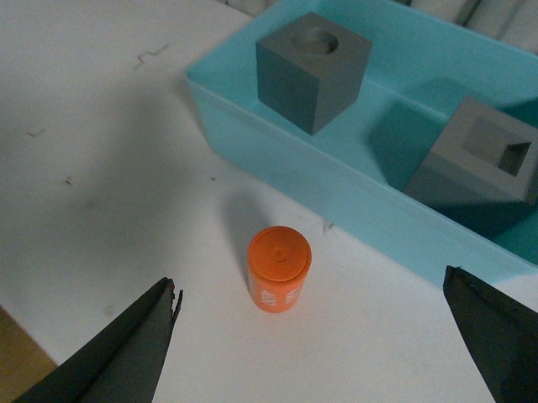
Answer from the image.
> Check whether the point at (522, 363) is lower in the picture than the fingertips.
yes
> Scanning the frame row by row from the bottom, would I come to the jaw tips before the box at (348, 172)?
yes
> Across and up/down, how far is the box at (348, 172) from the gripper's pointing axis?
right by 0.052 m and down by 0.036 m
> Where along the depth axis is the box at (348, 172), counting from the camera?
~0.255 m
